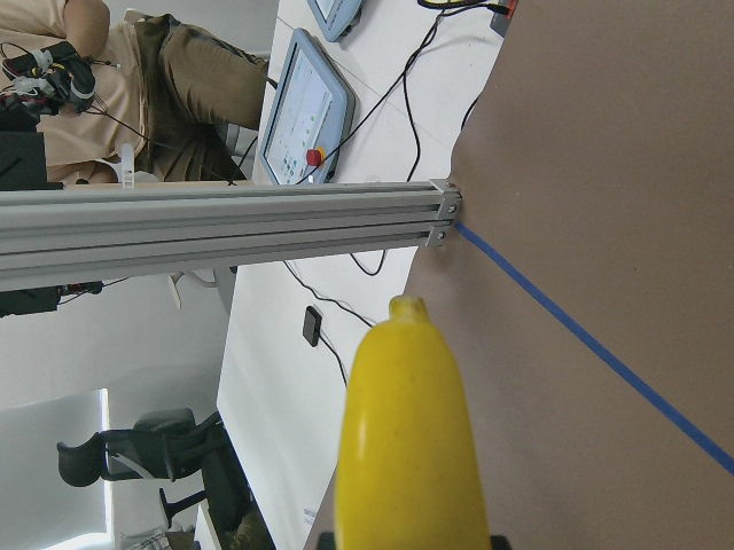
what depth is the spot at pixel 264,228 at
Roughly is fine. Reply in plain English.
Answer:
Relative to the camera, the spot at pixel 264,228 sits at a depth of 44 cm.
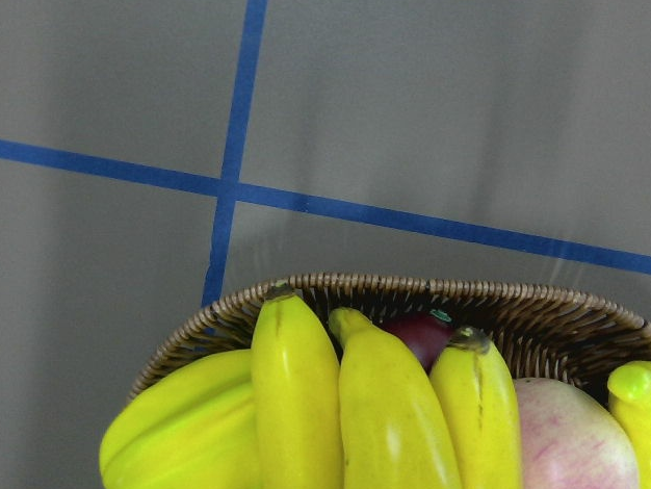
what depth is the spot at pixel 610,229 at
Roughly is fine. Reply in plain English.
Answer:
Relative to the camera, the spot at pixel 610,229 sits at a depth of 26 cm.
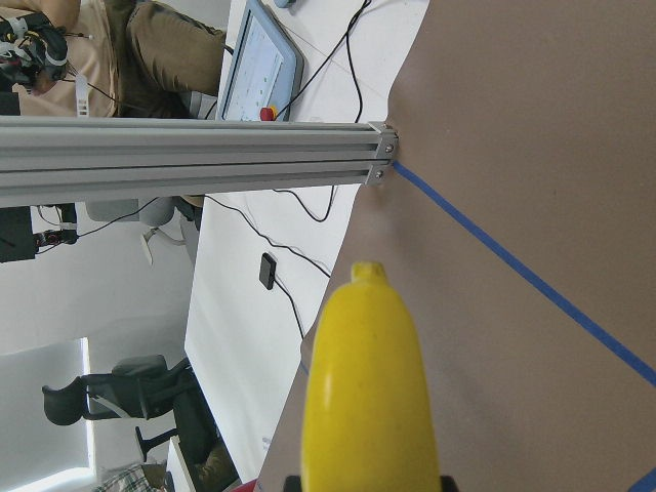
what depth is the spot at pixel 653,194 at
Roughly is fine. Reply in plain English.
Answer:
Relative to the camera, the spot at pixel 653,194 sits at a depth of 33 cm.
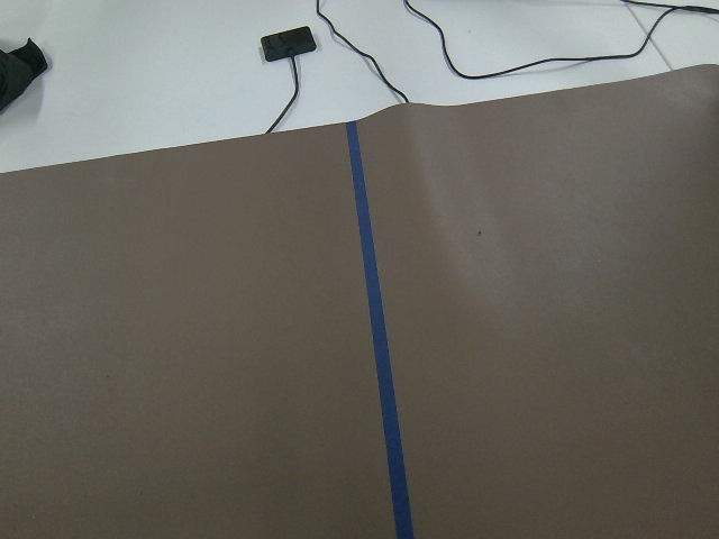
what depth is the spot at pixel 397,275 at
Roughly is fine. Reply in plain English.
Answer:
Relative to the camera, the spot at pixel 397,275 sits at a depth of 40 cm.
